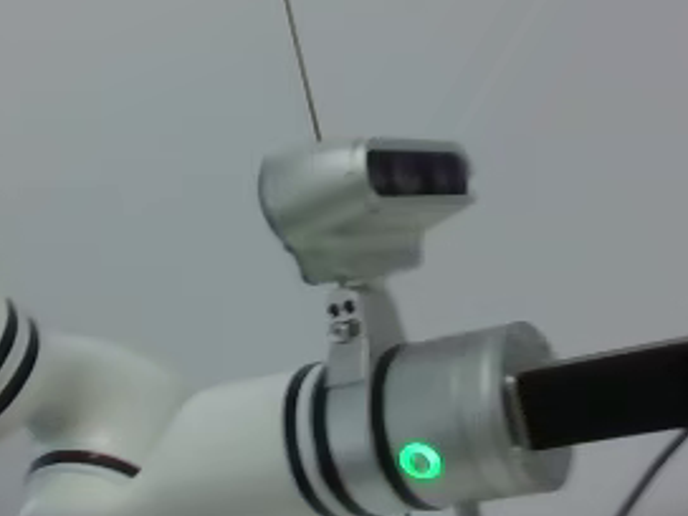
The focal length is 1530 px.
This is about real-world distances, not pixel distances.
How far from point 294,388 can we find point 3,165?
33.5 cm

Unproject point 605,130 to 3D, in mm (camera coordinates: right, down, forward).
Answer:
(150, -74, 889)

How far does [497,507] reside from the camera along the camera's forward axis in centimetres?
91.1

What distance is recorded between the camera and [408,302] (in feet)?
2.911

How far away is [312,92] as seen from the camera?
34.24 inches

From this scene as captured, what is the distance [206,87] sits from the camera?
0.863m

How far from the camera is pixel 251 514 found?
0.591 metres

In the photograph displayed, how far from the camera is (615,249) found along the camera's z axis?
896 mm

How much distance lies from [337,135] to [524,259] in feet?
0.429

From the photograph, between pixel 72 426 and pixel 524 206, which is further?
pixel 524 206

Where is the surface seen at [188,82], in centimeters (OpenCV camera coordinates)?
(-8.8, -9.9, 86.1)

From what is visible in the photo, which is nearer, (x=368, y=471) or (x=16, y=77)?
(x=368, y=471)

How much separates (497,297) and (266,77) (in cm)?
18.4

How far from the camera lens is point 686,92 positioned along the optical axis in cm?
89.1

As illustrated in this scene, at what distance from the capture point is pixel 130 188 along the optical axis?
864 millimetres

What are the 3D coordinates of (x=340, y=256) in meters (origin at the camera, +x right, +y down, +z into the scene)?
(-0.001, 0.000, 0.573)

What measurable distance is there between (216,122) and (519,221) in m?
0.184

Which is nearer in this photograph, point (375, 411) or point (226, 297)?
point (375, 411)

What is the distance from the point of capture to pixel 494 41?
877mm

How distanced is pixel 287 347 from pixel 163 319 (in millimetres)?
73

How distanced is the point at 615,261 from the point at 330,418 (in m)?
0.371
